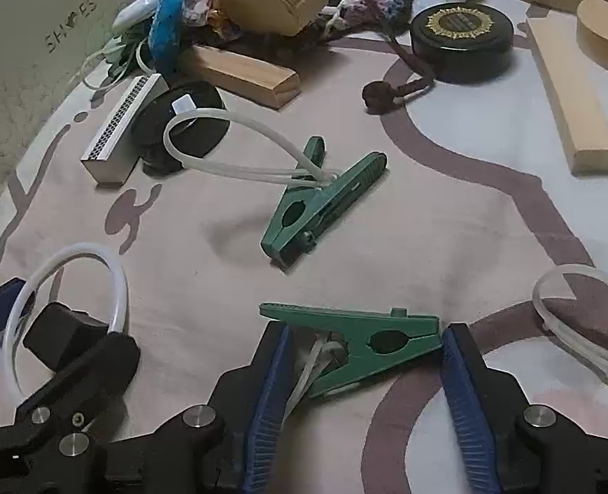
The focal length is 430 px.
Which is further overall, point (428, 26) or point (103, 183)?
point (103, 183)

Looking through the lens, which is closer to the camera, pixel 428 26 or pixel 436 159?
pixel 436 159

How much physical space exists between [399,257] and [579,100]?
3.69 inches

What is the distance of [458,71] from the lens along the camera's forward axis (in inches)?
6.58

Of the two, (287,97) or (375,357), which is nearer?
(375,357)

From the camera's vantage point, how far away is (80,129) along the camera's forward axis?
247 millimetres

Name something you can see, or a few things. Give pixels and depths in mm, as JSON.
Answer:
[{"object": "green plastic clip", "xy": [359, 339], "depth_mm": 114}]

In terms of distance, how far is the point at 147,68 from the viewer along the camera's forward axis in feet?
0.809

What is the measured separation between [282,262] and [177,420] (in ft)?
0.239

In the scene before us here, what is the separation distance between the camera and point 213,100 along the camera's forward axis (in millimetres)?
189

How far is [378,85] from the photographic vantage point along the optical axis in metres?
0.167

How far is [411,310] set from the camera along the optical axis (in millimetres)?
122

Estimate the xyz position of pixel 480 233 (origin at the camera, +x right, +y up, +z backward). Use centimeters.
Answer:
(5.5, 0.4, -12.8)

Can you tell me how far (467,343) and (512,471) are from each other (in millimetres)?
42

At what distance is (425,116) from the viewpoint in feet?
0.531

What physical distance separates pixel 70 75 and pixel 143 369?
27.3cm

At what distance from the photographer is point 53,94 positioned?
0.287m

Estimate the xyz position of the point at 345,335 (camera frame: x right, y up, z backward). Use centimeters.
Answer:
(1.1, -2.4, -11.5)
